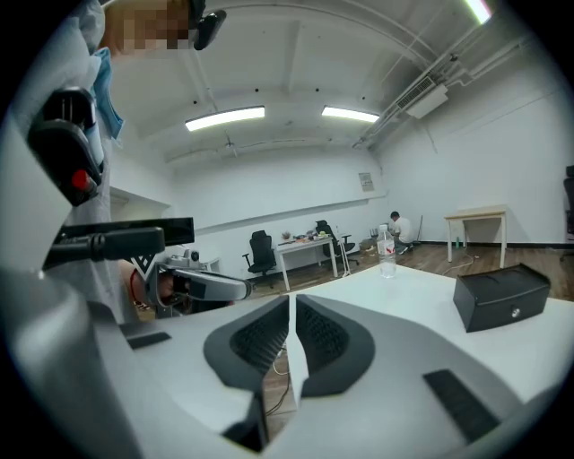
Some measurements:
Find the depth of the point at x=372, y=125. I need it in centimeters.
roughly 255.2 centimeters
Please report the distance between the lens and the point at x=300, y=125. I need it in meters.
roughly 2.527 meters
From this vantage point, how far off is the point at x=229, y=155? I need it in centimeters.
roughly 270.5 centimeters
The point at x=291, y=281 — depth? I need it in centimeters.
roughly 253.9 centimeters
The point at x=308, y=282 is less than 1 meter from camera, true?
no
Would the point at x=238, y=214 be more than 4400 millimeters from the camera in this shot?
no
